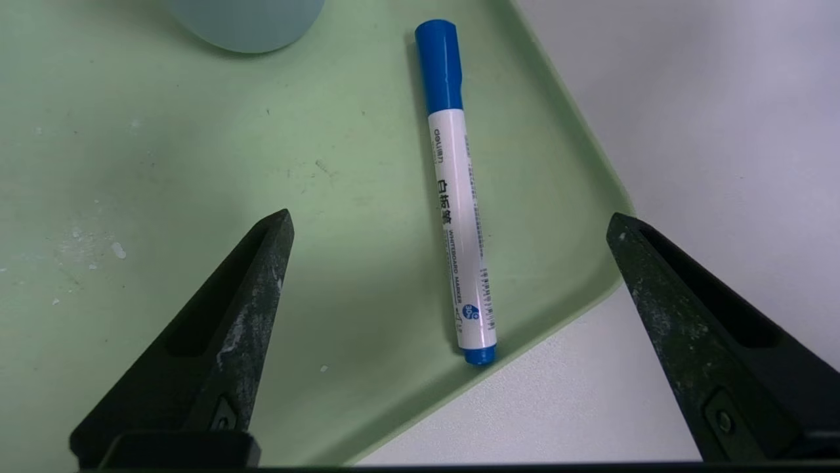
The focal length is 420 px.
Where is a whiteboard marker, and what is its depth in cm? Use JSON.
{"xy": [456, 198], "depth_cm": 17.4}
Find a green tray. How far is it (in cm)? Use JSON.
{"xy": [163, 164], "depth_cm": 17.7}
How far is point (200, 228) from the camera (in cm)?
17.8
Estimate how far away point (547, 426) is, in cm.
19.2
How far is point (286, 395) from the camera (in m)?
0.181
